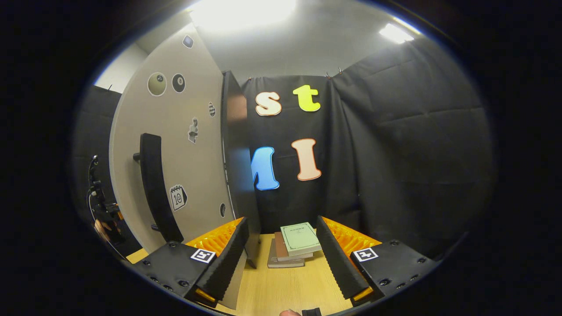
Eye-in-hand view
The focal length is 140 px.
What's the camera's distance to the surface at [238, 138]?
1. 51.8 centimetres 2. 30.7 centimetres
1.
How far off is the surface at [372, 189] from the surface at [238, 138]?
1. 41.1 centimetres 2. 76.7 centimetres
2.
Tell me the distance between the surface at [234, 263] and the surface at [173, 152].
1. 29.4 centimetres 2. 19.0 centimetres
2.
